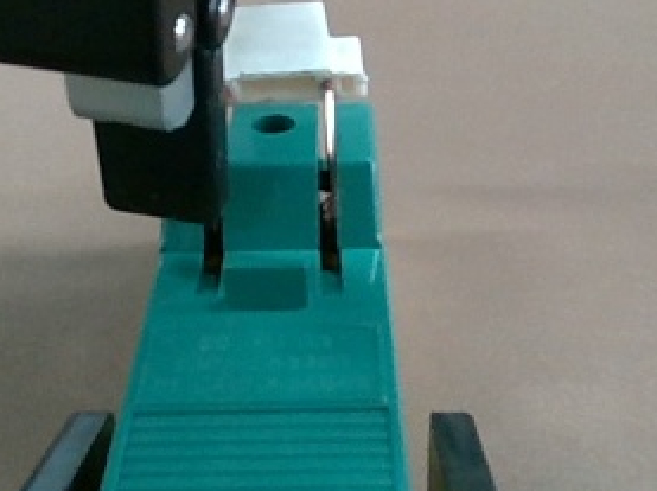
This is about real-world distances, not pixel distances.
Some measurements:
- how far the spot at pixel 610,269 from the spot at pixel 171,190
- 4.7 in
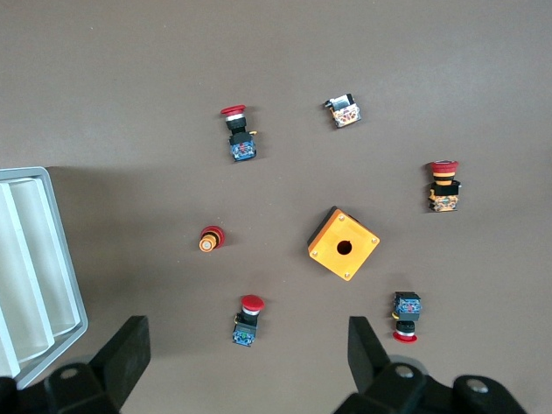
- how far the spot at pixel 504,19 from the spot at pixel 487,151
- 7.3 in
